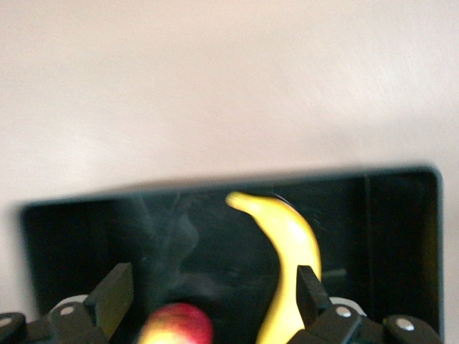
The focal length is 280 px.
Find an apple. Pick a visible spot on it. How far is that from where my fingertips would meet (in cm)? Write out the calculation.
Where the fingertips would meet: at (214, 280), depth ~ 16.4 cm
Apple: at (178, 326), depth ~ 26.5 cm
Ahead = object depth - fingertip depth = 26.5 - 16.4 = 10.1 cm
Right of the fingertips ~ -4.0 cm
Down from the fingertips ~ 8.3 cm
Distance = sqrt(ahead**2 + right**2 + down**2) = sqrt(10.1**2 + (-4.0)**2 + 8.3**2) = 13.7 cm
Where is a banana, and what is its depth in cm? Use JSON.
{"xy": [290, 244], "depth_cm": 27.1}
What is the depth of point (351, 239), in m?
0.292
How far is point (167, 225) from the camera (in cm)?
30.3
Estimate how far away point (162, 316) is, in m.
0.278
